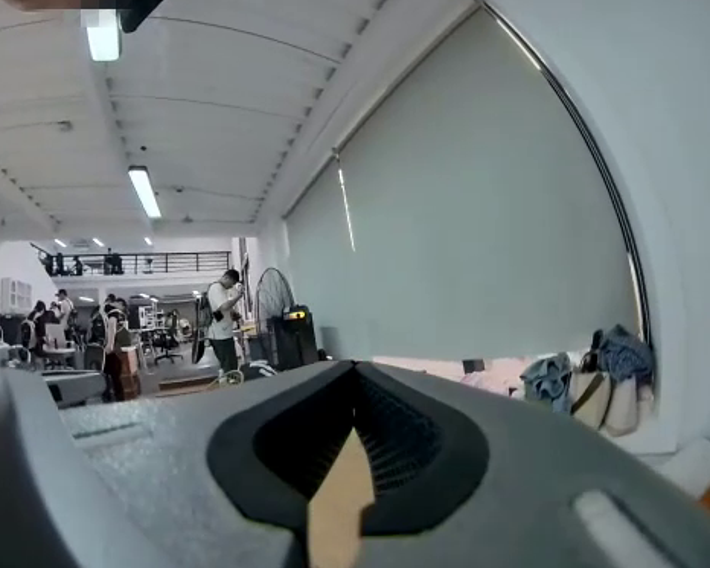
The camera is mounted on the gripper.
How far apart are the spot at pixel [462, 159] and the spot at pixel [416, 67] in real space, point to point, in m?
~0.815m
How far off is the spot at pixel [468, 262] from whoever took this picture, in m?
~1.163m
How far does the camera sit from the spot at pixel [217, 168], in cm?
~230.6cm
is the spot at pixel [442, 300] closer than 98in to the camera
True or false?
True
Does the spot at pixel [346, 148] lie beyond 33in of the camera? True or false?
True
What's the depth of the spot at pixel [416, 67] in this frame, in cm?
~113.5cm
